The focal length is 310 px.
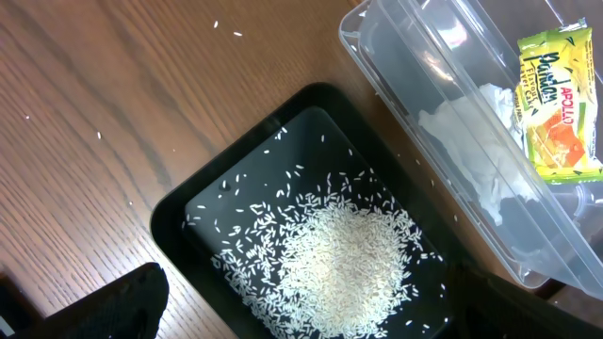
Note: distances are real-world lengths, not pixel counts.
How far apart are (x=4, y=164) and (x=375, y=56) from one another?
0.331 m

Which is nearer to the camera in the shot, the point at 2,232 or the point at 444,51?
the point at 444,51

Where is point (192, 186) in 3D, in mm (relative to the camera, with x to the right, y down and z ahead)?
(-94, 14, 258)

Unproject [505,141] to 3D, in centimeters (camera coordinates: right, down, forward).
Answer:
(13.4, -1.9, 20.1)

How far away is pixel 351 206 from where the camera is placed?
286 millimetres

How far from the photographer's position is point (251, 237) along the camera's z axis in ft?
0.897

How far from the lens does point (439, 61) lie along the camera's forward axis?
0.207 metres

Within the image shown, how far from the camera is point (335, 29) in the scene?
0.965 ft

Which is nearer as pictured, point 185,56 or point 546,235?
point 546,235

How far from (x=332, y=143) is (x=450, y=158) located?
0.112 metres

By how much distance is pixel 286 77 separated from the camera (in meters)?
0.286

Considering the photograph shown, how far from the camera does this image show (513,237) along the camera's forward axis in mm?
283

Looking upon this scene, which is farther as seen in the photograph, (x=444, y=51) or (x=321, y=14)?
(x=321, y=14)

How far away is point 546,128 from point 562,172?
0.139 ft

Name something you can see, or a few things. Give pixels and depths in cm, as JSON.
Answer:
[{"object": "wrapper", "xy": [561, 104], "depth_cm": 25.5}, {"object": "rice", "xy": [344, 259], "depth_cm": 27.8}, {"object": "tissue", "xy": [480, 160], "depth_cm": 24.3}]

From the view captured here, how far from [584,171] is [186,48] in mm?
365

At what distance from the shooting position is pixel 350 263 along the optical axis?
278 mm

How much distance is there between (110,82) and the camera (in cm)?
26.5
